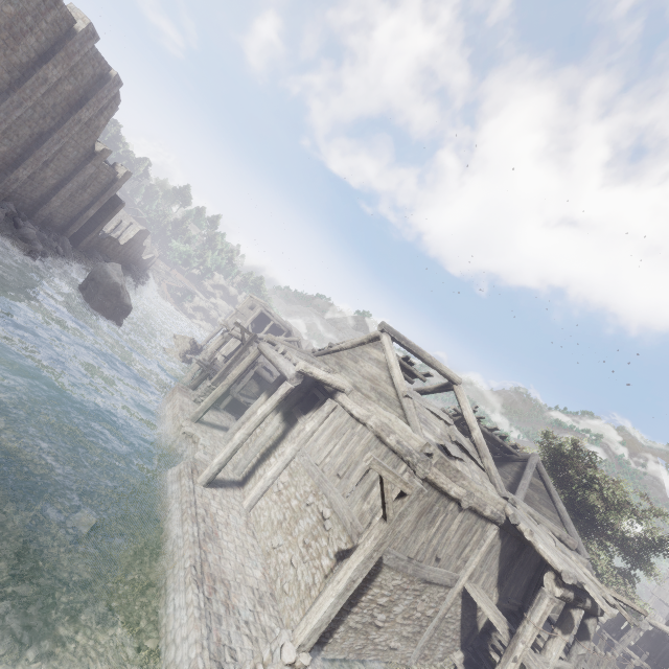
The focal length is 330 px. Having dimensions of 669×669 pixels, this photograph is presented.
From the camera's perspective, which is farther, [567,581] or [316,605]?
[567,581]

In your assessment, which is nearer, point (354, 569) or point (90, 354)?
point (354, 569)

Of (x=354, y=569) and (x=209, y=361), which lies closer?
(x=354, y=569)

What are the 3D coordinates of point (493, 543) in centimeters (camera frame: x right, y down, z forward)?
(555, 726, 1165)

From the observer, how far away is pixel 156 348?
29609mm

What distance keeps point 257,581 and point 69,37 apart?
95.7 feet

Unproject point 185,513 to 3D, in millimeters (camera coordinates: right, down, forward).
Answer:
(-4224, 5083, 9484)

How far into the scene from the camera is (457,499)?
10055mm

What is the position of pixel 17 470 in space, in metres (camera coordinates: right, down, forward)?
(-7.89, 3.39, 8.32)

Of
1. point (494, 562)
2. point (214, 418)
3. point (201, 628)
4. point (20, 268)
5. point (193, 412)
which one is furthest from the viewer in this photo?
point (20, 268)

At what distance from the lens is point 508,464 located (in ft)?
68.3

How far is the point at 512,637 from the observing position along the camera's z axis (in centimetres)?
958

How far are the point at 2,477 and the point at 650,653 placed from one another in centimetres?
4182

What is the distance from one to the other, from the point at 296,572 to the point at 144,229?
53496 mm

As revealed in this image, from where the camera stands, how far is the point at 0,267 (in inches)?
739

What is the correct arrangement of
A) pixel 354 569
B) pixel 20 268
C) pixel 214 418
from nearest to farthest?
1. pixel 354 569
2. pixel 214 418
3. pixel 20 268

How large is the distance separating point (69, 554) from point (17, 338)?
10918 mm

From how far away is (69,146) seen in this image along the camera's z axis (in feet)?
83.6

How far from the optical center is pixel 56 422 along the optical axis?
11016 millimetres

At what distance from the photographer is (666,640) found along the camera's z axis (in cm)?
2527

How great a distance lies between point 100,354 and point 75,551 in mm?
14315

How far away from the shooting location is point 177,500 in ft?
33.7

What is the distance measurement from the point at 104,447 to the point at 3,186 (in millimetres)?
23098
